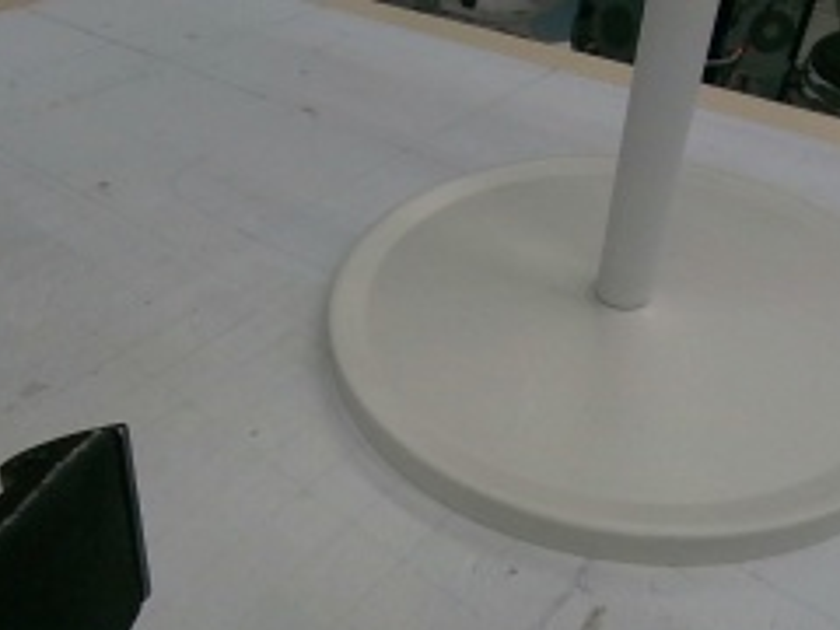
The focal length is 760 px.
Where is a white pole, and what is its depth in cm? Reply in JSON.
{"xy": [673, 36], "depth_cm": 20.2}
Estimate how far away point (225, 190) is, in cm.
35.5
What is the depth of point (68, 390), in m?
0.26
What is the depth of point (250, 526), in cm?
21.6
